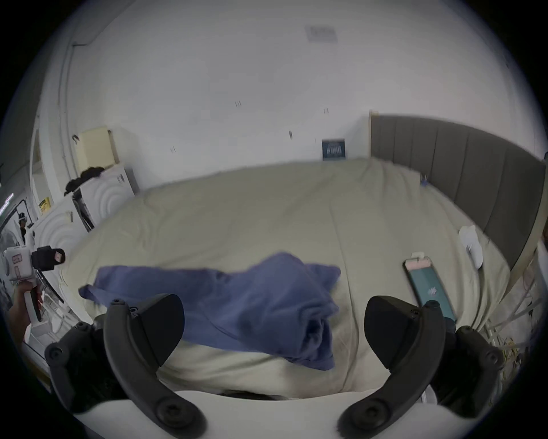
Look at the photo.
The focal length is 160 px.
At what distance from the camera does the point at (245,355) appear?
180 mm.
How big is the depth gap between the point at (177,204) and the point at (356,203)?
213 mm.
Check which of the point at (195,243) and the point at (371,194) is farther from the camera.
The point at (371,194).
What's the depth of the point at (236,200) in this frame?
598 mm.
